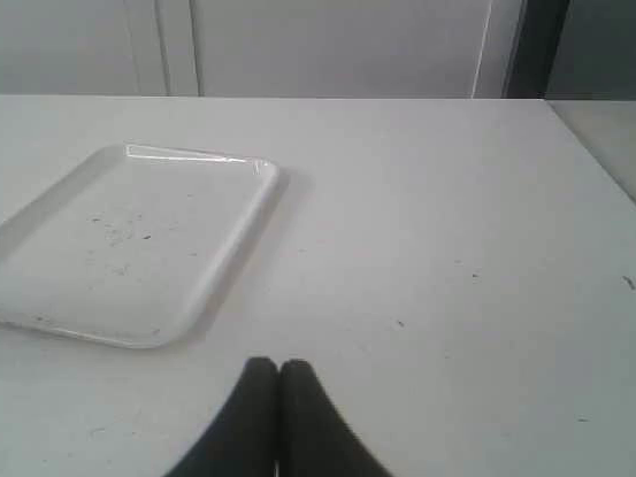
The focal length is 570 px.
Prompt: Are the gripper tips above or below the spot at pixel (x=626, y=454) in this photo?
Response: The gripper tips appear above the spot at pixel (x=626, y=454) in the photo.

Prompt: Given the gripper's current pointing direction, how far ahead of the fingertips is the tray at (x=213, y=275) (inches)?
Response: 11 inches in the pointing direction.

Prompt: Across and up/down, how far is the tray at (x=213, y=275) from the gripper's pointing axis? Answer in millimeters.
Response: It's 43 millimeters left and 87 millimeters down.

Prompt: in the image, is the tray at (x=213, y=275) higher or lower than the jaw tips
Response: The tray at (x=213, y=275) is higher in the image.

